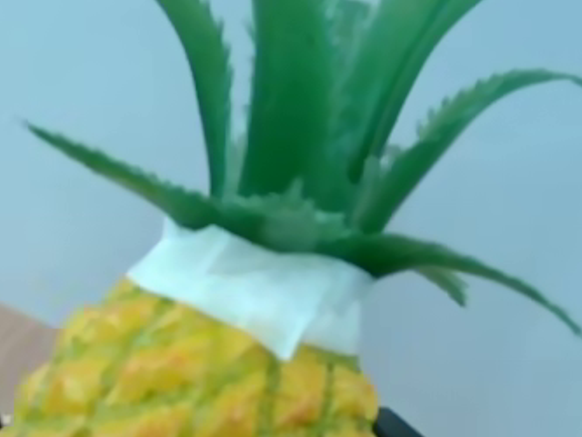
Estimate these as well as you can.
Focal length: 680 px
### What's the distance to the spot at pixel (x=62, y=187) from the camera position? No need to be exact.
0.37 meters

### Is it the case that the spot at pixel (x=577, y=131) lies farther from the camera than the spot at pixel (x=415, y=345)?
no

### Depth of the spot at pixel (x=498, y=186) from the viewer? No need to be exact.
0.25 meters

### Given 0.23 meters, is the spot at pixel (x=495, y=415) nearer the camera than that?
no

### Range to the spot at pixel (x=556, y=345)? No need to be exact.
0.30 meters

